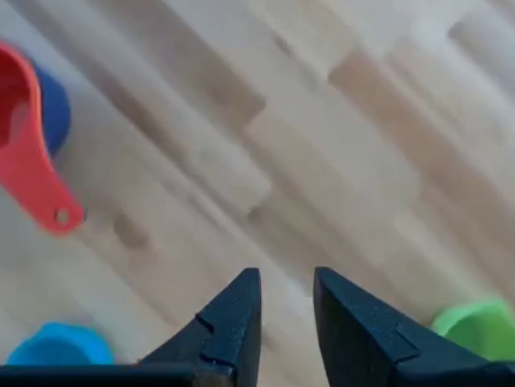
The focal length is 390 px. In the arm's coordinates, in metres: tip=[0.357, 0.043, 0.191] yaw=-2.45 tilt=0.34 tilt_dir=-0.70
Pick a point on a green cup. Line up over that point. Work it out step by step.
Green cup: pixel (482, 325)
Going straight down, the gripper lands at: (283, 234)
Offset right in the picture ~ 0.147 m
Offset up in the picture ~ -0.064 m
Picture right, in the arm's axes = (cos(yaw), sin(yaw)) = (cos(-2.45), sin(-2.45)) = (-0.770, -0.638)
Picture up, in the arm's axes = (-sin(yaw), cos(yaw)) = (0.638, -0.770)
Move = offset right * picture right + offset up * picture up = 0.147 * (-0.770, -0.638) + (-0.064) * (0.638, -0.770) = (-0.154, -0.045) m
Target = tip + move = (0.357, 0.043) + (-0.154, -0.045) = (0.203, -0.002) m
Length of the move = sqrt((-0.154)**2 + (-0.045)**2) = 0.160 m
Lined up before the move (within 0.02 m)? 0.160 >= 0.02, so no
